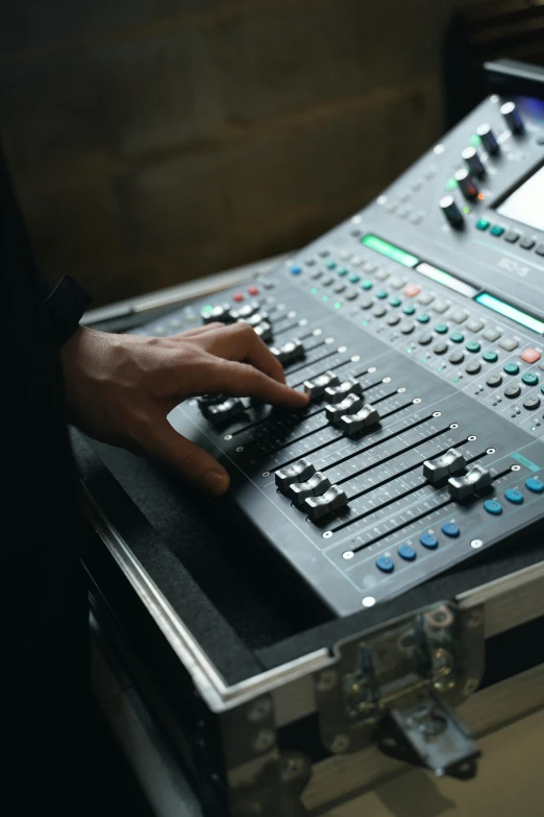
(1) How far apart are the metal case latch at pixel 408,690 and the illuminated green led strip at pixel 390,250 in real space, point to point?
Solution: Best guess: 0.447 m.
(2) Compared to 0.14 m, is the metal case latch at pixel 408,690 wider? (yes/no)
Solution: no
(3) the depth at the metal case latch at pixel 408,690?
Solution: 0.836 m from the camera.
